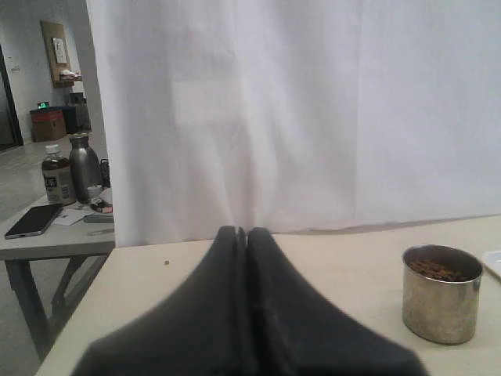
Prompt: What's the end-to-end length of the mug at <440, 306>? Give it in centimetres. Reply in plain English.
Response: 11.2 cm or so.

Prompt: Please identify which of the side table at <47, 236> and the mug at <440, 306> is nearest the camera. Reply in plain English.
Response: The mug is nearer the lens.

